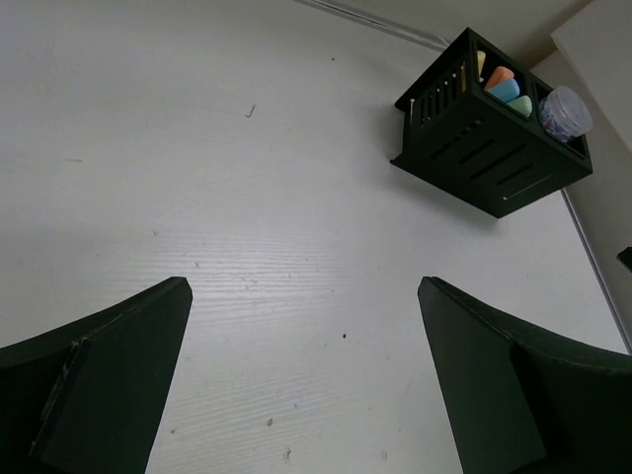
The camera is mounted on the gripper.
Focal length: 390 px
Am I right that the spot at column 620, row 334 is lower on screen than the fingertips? Yes.
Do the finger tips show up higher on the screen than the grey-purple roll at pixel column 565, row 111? No.
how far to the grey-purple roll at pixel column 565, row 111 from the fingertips The distance from the fingertips to the grey-purple roll at pixel column 565, row 111 is 16.2 inches.
